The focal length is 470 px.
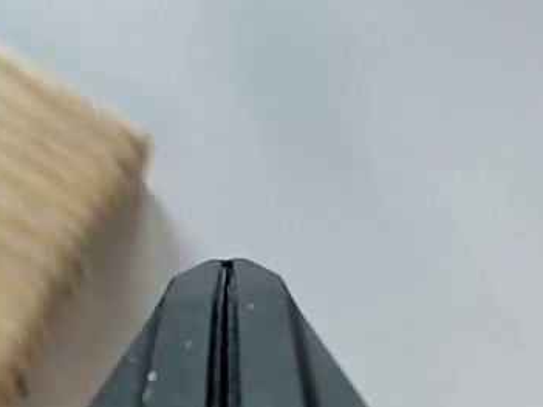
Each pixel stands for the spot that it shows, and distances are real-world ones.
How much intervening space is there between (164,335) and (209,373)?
0.038ft

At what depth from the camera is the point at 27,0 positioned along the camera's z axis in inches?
4.72

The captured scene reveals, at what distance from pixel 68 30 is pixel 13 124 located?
4.6 cm

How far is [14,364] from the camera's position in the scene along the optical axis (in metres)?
0.069

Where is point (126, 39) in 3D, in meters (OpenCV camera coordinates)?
(-0.038, -0.043, 0.126)

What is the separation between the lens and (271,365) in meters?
0.064

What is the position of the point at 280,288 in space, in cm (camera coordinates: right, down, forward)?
(0.2, 1.5, 7.9)

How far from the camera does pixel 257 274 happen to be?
0.283 ft

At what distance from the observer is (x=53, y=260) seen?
0.253 ft

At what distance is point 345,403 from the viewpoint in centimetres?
6.1

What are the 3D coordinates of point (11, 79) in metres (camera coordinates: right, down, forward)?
(-0.049, -0.023, 0.088)

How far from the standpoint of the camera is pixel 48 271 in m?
0.076

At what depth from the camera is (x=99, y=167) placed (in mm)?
88

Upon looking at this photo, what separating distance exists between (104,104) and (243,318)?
0.232 feet

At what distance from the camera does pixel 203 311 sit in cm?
7.7
